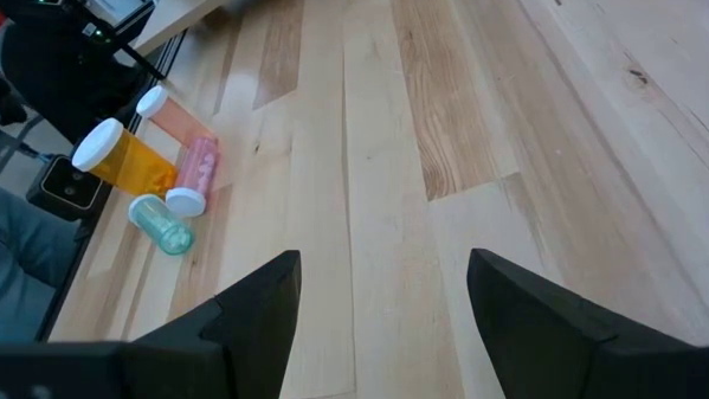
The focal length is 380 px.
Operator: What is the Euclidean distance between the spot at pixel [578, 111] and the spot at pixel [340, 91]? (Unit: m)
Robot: 0.156
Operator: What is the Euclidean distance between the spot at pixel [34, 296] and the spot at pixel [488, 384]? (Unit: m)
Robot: 0.388
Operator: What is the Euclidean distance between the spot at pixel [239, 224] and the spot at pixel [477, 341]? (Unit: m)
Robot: 0.168
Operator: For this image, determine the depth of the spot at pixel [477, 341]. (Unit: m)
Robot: 0.145
